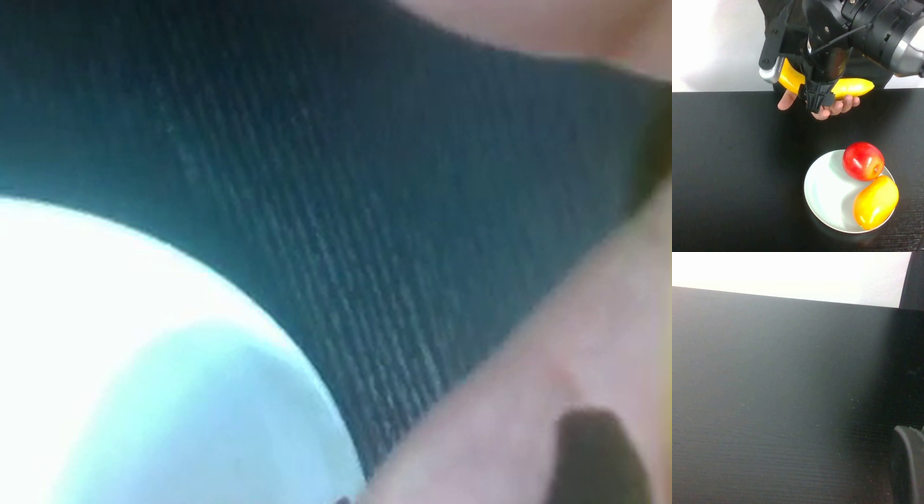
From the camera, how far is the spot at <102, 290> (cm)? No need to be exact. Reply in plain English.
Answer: Somewhere near 29 centimeters.
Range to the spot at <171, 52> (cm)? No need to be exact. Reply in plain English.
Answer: I'd estimate 28 centimeters.
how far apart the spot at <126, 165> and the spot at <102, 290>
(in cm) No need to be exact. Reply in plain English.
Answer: It's about 3 centimeters.
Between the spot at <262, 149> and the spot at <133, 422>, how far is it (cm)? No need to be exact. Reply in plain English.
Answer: Looks like 6 centimeters.
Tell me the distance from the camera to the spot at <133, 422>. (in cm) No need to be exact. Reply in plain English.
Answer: Roughly 30 centimeters from the viewpoint.
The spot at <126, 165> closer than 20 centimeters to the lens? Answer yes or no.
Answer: no
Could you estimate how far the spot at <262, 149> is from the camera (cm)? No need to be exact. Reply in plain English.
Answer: About 30 centimeters.
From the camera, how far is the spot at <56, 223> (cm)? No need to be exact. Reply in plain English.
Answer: I'd say 28 centimeters.
